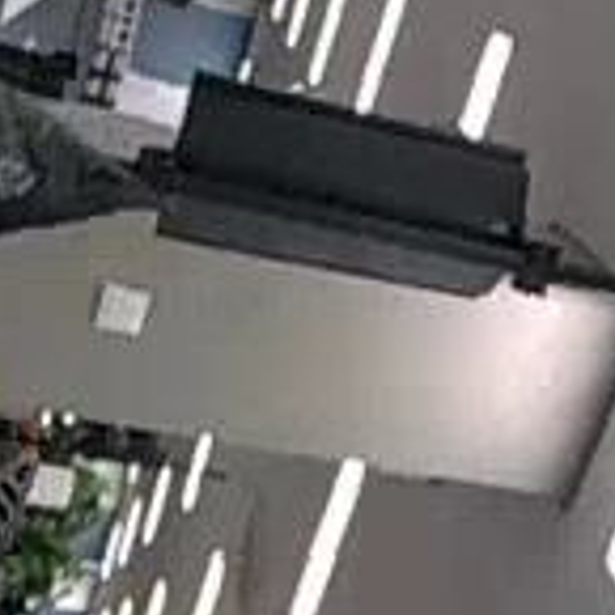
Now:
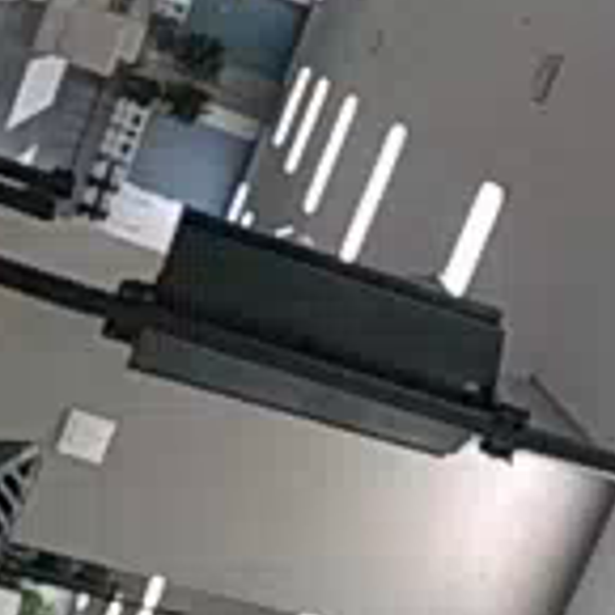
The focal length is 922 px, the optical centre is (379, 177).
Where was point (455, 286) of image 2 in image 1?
[473, 134]
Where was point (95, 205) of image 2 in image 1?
[100, 96]
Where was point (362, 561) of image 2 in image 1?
[402, 407]
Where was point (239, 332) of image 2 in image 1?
[264, 190]
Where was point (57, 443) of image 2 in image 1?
[95, 317]
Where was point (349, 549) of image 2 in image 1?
[388, 396]
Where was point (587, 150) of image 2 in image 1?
out of view
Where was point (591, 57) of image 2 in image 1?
out of view
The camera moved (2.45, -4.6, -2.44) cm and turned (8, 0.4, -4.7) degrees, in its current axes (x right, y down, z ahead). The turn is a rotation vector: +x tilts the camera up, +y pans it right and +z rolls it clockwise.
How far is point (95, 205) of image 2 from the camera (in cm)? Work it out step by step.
In image 1: (100, 96)
Lens distortion: small
With the camera's turn undone = (100, 96) rotated by (-8, -0.4, 4.7) degrees = (96, 202)
Disparity in y = 202 - 205 = -3 px, too small to triangulate
Depth ≈ 1181.5 cm
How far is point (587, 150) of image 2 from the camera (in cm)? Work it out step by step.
In image 1: out of view, so can't triangulate
Depth ≈ 374.4 cm
